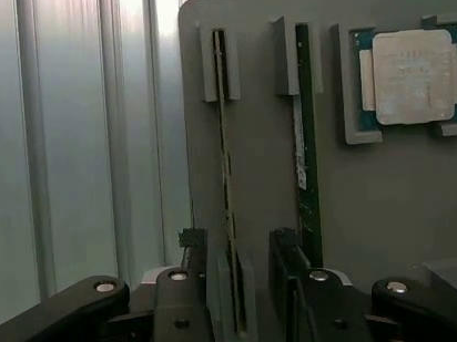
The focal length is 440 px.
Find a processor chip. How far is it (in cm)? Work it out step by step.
Pixel: (414, 61)
Endpoints: (412, 30), (415, 122)
Apparent span = sqrt((415 - 412)^2 + (122 - 30)^2) = 92 px
True span ≈ 4.3 cm
Depth = focal length * true span / apparent span = 440 * 4.3 / 92 = 20.6 cm
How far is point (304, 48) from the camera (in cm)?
18.9
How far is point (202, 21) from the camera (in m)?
0.19
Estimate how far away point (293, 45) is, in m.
0.19
